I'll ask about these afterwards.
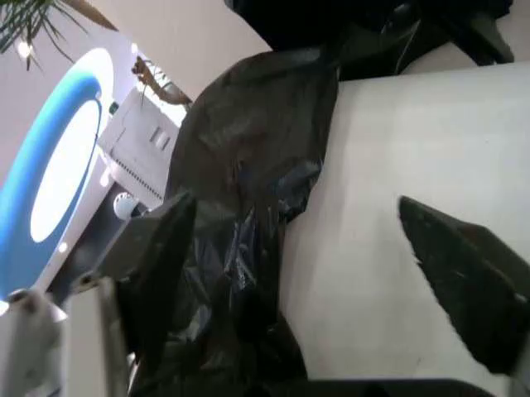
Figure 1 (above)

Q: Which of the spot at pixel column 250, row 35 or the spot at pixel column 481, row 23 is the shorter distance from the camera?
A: The spot at pixel column 481, row 23
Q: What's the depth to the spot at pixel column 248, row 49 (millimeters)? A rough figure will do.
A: 520 millimetres
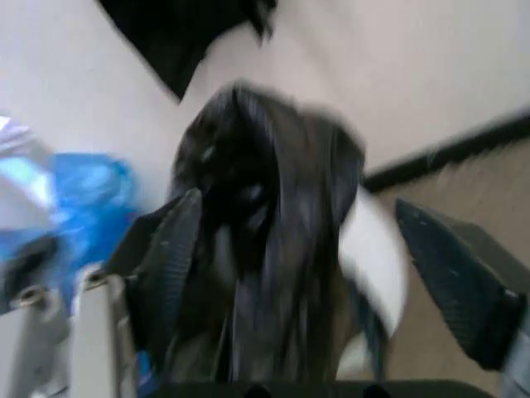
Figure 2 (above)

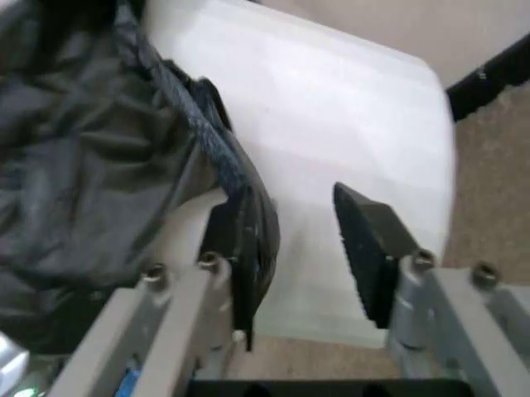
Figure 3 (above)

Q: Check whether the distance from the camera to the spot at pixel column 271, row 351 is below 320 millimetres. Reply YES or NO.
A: NO
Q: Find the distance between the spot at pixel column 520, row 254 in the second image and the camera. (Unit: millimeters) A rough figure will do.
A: 416 millimetres
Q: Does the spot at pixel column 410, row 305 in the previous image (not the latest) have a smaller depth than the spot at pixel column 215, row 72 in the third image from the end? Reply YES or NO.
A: YES
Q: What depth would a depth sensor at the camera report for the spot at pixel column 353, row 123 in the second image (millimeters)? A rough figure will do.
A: 510 millimetres
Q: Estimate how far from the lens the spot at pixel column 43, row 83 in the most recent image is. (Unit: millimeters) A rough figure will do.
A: 160 millimetres
